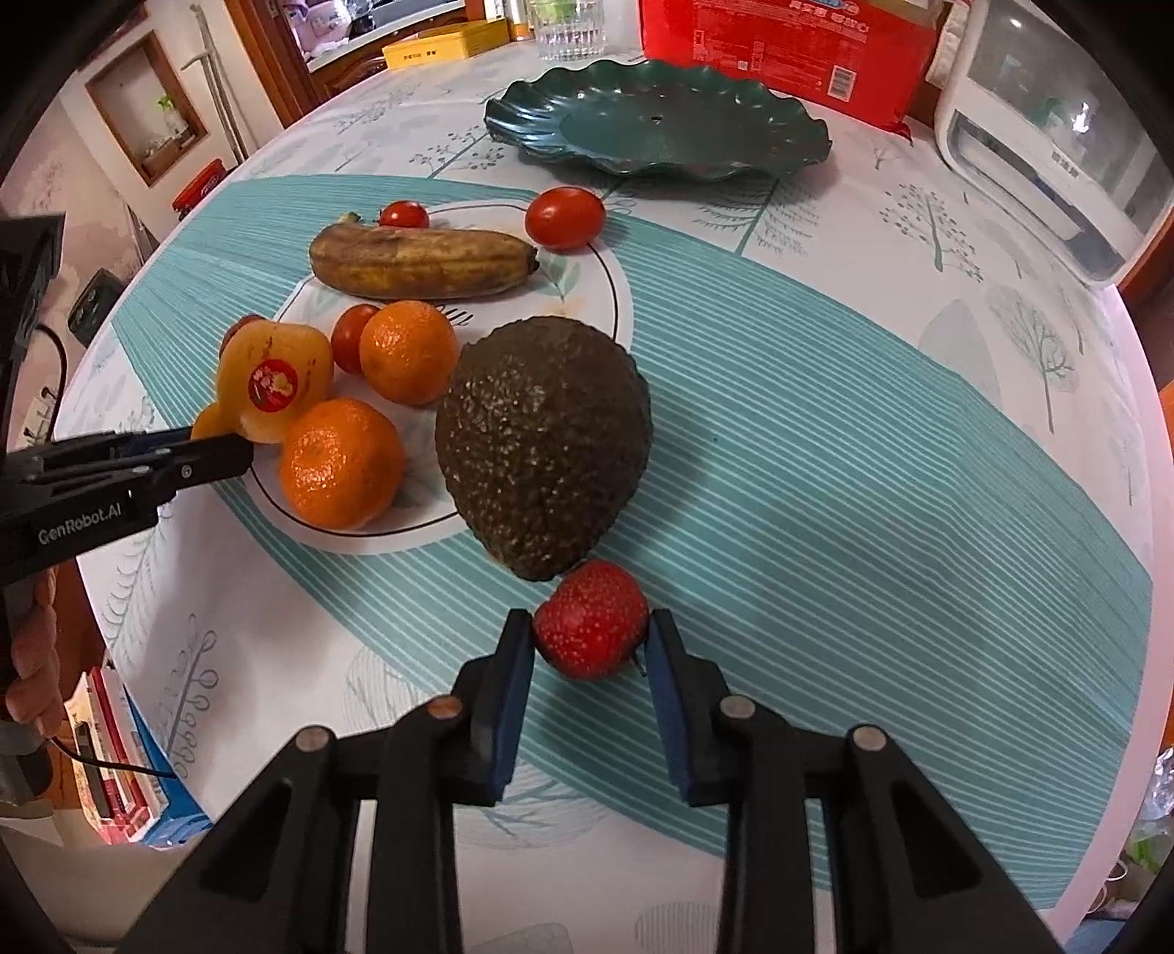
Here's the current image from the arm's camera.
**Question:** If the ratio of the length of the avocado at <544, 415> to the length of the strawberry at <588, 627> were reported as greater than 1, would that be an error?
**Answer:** No

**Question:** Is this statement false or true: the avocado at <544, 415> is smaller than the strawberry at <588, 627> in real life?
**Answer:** False

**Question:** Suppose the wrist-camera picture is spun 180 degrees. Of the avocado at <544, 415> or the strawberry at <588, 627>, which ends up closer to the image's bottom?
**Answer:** The avocado

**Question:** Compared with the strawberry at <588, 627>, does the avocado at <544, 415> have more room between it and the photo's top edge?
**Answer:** No

